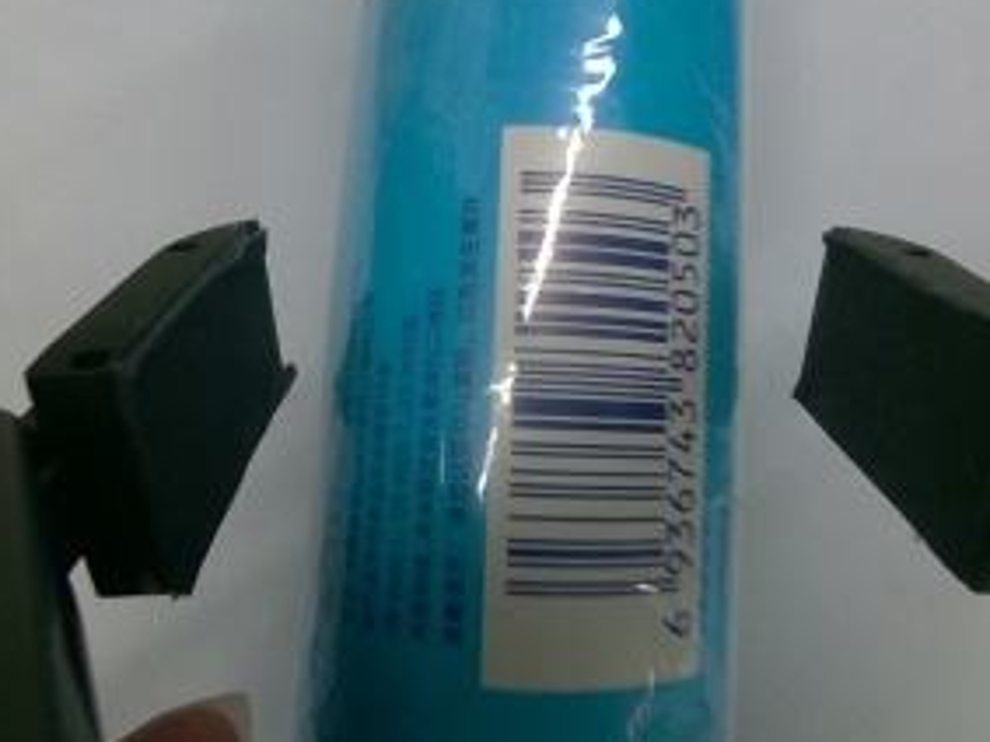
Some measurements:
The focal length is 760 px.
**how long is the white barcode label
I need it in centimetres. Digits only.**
5.8

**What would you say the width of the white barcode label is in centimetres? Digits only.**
2.3

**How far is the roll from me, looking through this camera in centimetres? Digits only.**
8.0

